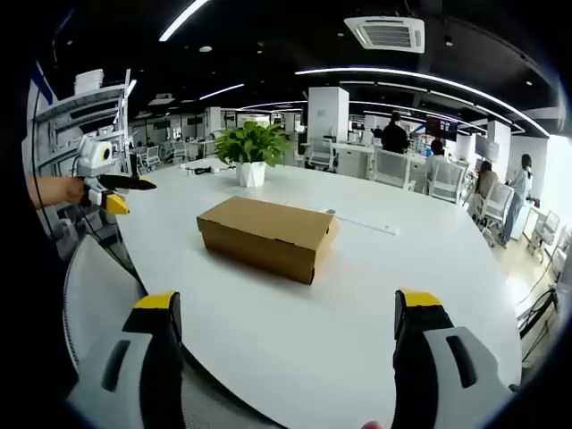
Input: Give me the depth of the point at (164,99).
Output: About 14.7 feet
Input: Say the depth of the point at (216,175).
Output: About 3.8 feet
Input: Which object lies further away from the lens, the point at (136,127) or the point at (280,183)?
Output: The point at (136,127)
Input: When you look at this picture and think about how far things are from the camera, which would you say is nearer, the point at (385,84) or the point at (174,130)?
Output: The point at (385,84)
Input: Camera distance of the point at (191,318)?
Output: About 0.9 feet
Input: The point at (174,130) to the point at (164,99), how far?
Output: About 4.3 feet
